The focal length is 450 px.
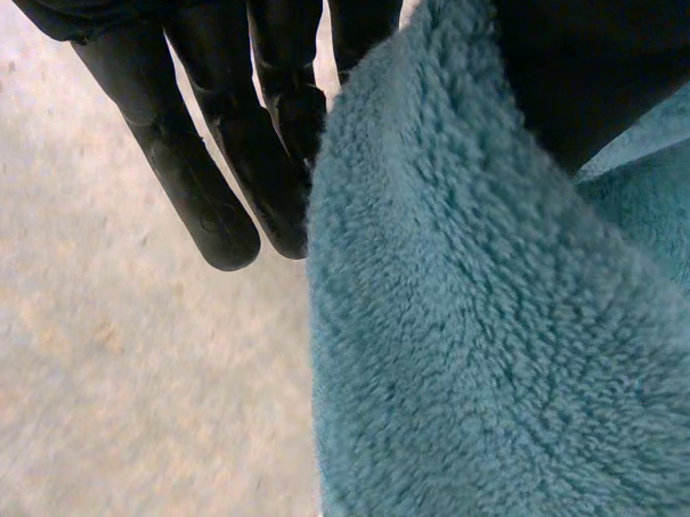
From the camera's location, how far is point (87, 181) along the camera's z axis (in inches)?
25.07

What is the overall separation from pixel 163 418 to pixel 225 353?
0.121 meters

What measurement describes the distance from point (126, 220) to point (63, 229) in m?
0.081

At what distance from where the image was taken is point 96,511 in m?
0.591

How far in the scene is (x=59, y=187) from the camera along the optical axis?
62.5 centimetres

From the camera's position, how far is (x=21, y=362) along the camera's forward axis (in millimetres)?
587

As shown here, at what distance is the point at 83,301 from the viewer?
61.8 centimetres

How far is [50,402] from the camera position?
59.1cm

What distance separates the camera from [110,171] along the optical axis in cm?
64.8

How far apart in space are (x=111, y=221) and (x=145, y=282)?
10.0cm

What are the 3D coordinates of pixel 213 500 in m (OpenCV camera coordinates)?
(-0.188, 0.348, 0.636)

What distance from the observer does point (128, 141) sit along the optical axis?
0.660 m

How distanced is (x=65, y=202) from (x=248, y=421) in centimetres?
40.8

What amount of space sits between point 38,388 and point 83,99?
0.409 m

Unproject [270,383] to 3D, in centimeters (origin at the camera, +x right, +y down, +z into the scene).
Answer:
(-11.3, 19.1, 68.2)

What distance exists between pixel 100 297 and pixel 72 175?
0.583ft

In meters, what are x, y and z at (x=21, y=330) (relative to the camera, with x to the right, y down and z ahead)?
(-0.429, 0.096, 0.591)

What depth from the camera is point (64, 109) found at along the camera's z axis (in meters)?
0.639
